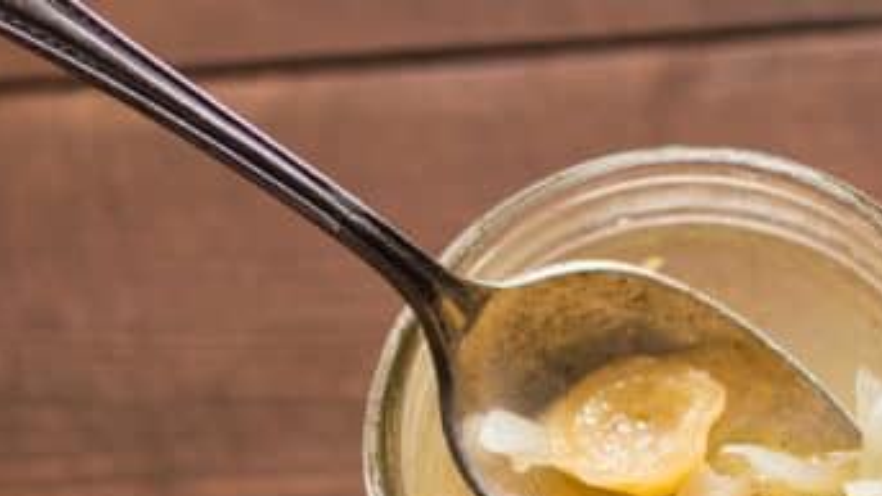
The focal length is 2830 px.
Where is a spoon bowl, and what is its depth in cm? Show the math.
Pixel: (585, 340)
Endpoints: (441, 407), (831, 397)
Size in the image = √((831 - 441)² + (407 - 397)²) = 390 px
True size ≈ 5.1 cm
Distance = focal length × true size / size in the image = 2830 × 5.1 / 390 = 37.0 cm
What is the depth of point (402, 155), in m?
0.46
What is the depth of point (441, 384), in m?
0.36
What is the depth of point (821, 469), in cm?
37.4
